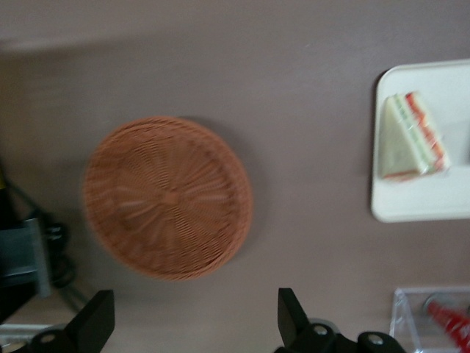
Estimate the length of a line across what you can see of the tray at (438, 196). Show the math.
Physical size ≈ 27.3 cm
Edges: (420, 64), (420, 220)
Apparent size = 220 − 64 = 156 px
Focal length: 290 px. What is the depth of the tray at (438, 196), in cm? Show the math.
Distance = focal length × physical size / apparent size = 290 × 27.3 / 156 = 50.8 cm
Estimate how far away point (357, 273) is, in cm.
56.0
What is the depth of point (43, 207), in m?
0.561
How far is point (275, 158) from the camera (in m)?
0.512
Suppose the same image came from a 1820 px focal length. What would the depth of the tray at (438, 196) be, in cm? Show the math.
Distance = focal length × physical size / apparent size = 1820 × 27.3 / 156 = 318.5 cm
